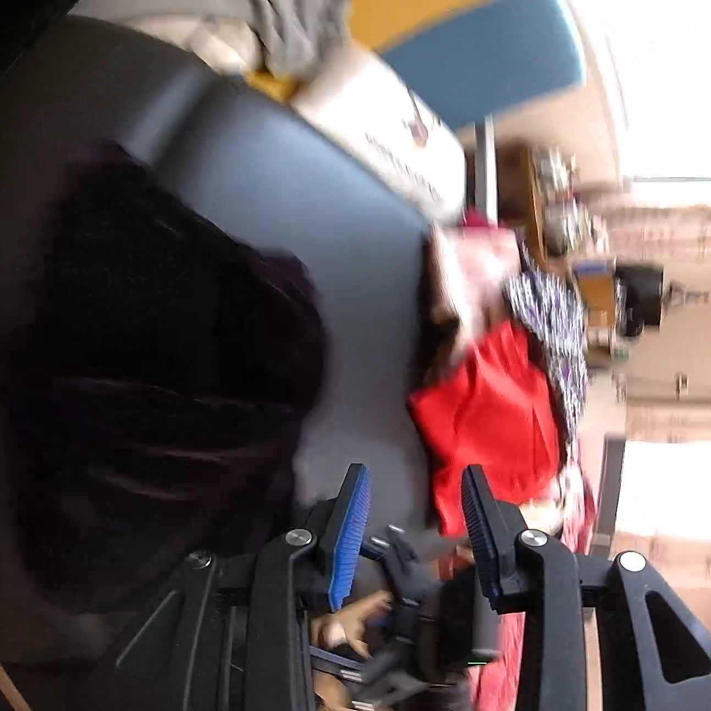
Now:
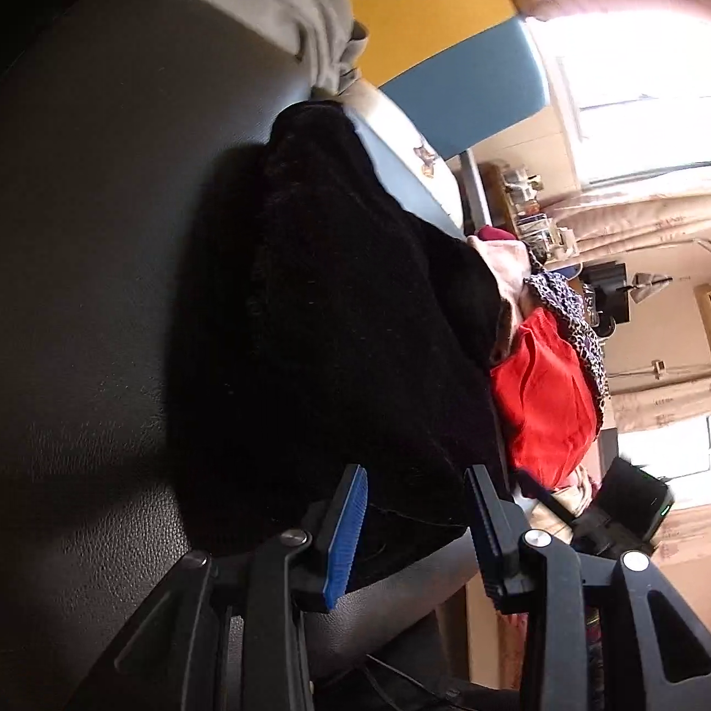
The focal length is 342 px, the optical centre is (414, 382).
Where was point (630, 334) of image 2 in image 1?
[659, 341]
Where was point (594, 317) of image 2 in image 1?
[621, 316]
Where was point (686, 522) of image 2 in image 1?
[675, 549]
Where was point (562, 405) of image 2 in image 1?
[513, 441]
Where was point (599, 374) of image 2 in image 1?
[573, 410]
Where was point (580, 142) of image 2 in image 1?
[626, 130]
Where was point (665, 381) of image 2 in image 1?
[685, 399]
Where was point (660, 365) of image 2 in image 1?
[683, 380]
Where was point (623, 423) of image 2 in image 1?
[634, 431]
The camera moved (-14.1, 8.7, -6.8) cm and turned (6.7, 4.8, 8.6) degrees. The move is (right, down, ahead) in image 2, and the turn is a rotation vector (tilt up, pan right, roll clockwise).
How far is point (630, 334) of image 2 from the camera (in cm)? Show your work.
Same point in image 1: (659, 341)
Lens distortion: too large to triangulate
Estimated depth ≈ 273.0 cm
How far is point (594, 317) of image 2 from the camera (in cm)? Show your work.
Same point in image 1: (621, 316)
Lens distortion: too large to triangulate
Estimated depth ≈ 234.2 cm
